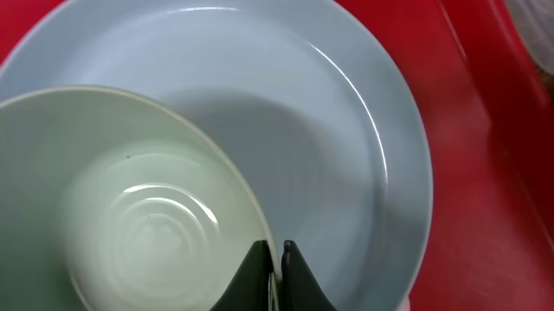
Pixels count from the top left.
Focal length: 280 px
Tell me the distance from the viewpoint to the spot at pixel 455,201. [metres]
0.136 m
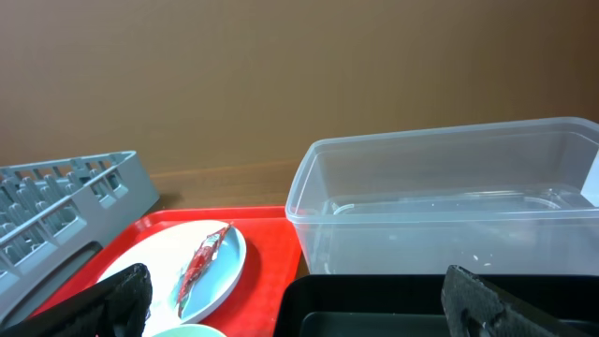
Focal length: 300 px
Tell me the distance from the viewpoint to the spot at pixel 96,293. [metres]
0.071 m
